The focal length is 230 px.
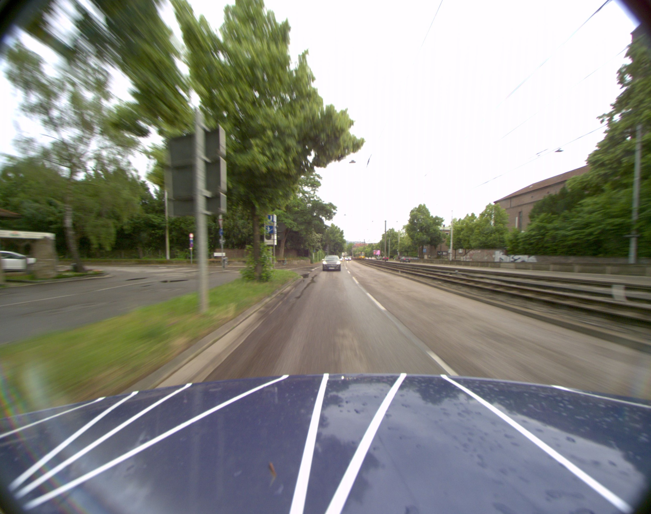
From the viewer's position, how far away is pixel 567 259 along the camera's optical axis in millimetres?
21368

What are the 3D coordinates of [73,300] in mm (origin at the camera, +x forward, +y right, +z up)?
(8386, -9306, -1507)

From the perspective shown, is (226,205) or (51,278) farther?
(51,278)

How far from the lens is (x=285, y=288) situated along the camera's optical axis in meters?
10.2

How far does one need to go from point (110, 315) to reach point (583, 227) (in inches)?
1235

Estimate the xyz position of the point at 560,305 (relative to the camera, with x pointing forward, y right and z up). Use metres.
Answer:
(7.01, 7.16, -1.39)

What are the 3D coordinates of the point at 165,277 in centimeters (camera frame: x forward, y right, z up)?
(1613, -1142, -129)

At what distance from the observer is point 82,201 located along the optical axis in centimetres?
1368

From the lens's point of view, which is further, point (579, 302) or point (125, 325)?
point (579, 302)

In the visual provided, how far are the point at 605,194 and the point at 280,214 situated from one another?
106 ft

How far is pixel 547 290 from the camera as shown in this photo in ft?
29.8

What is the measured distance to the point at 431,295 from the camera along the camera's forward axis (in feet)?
31.0

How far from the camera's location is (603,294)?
820 cm

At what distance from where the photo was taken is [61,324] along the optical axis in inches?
212

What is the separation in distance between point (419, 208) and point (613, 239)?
48.4 m

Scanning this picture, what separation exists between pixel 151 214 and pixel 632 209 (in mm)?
45484

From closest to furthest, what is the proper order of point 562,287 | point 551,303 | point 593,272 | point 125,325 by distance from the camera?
point 125,325 → point 551,303 → point 562,287 → point 593,272

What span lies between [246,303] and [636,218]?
87.0ft

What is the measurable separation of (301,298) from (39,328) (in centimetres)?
677

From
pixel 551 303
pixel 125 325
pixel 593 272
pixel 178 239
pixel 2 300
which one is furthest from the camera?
pixel 178 239

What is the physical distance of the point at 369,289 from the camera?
11.4 m

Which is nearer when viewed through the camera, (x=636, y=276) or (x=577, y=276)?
(x=636, y=276)

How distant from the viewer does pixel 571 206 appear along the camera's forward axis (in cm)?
2244
